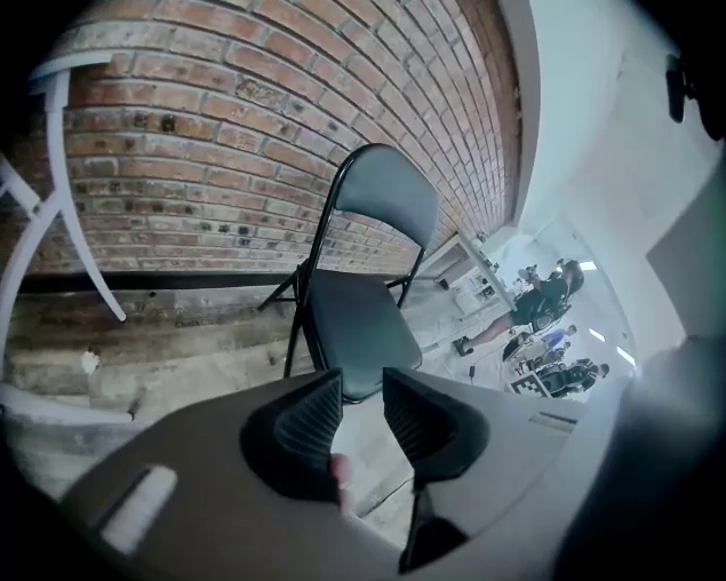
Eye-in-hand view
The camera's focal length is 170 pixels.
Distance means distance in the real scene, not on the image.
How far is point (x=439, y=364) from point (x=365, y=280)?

~1.222 meters.

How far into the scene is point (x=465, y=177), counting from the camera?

~0.771 meters.

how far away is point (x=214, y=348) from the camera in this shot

~0.512 meters.

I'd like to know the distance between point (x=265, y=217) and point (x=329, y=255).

~0.401 meters.

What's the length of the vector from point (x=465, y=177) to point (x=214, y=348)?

~1.429 meters.

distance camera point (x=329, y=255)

~0.876 meters.

